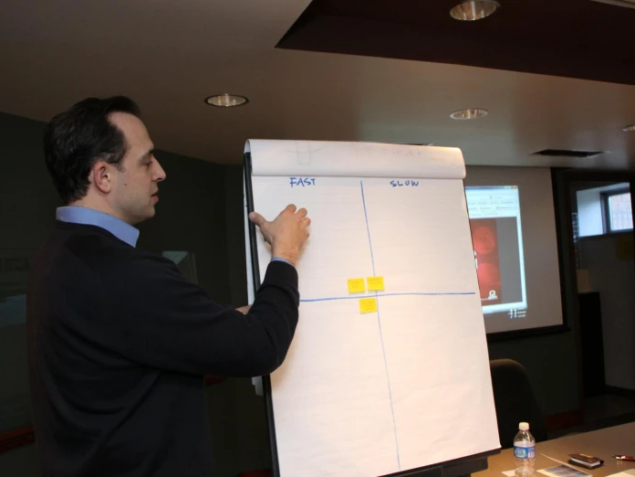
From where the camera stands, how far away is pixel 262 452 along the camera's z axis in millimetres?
3873

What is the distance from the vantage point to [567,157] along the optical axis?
14.1ft

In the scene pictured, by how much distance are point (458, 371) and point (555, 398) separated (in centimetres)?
390

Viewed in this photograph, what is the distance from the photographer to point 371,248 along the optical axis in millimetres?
1468

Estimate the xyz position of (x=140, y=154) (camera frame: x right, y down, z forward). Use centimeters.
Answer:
(-40, -19, 123)

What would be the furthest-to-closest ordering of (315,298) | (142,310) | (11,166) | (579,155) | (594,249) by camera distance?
(594,249)
(579,155)
(11,166)
(315,298)
(142,310)

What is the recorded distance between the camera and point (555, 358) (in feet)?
16.0

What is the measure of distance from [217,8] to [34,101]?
3.83 feet

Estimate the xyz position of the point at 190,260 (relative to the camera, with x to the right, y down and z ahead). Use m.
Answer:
(-0.82, 0.14, 3.53)

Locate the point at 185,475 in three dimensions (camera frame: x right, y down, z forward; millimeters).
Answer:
(-269, 484, 1120)

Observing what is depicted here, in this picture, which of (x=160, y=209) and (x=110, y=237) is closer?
(x=110, y=237)

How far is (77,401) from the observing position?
3.56ft

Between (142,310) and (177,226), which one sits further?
(177,226)

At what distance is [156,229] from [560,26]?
2.40m

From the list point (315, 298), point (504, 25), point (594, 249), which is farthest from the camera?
point (594, 249)

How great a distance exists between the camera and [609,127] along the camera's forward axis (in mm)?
3313

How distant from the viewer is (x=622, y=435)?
2.04m

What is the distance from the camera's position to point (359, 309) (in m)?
1.42

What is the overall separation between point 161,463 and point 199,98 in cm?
165

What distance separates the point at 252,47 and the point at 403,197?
78 cm

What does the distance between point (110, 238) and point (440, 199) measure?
0.92m

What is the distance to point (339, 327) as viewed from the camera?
140cm

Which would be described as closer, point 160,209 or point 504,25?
point 504,25
